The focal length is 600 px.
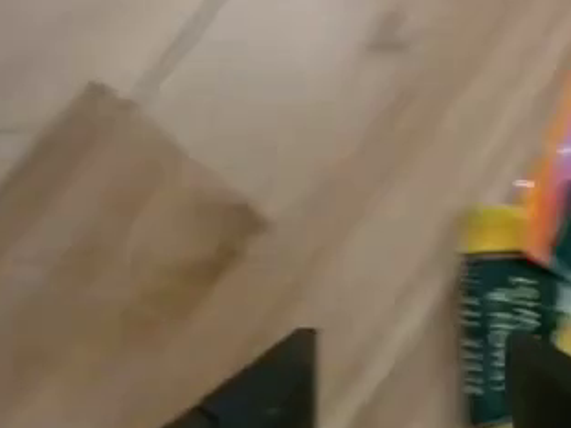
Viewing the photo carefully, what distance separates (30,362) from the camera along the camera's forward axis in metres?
0.118

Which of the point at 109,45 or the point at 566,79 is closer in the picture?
the point at 109,45

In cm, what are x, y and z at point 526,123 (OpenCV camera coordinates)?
(6.1, -2.3, 14.5)

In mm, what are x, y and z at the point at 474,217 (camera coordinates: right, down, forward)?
(47, 1, 143)

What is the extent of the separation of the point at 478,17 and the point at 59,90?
94 millimetres

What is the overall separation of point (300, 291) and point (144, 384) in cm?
3.7

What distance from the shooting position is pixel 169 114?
0.124 metres

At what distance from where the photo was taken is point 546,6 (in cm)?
14.6

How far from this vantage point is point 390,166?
137 mm

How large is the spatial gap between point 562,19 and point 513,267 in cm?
6.5

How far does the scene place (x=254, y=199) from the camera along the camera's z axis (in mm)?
129

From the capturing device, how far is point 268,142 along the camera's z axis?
12.9 centimetres

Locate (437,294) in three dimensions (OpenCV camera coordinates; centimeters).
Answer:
(3.7, 2.0, 14.1)

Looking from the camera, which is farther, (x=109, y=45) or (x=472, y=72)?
(x=472, y=72)

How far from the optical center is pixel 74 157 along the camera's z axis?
119mm

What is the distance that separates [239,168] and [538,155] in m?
0.076

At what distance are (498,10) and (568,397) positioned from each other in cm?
10.2

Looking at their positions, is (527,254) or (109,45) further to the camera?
(527,254)

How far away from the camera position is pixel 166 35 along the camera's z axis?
12.3 centimetres

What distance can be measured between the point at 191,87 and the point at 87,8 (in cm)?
2.3

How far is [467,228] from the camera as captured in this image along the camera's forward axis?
14.2cm
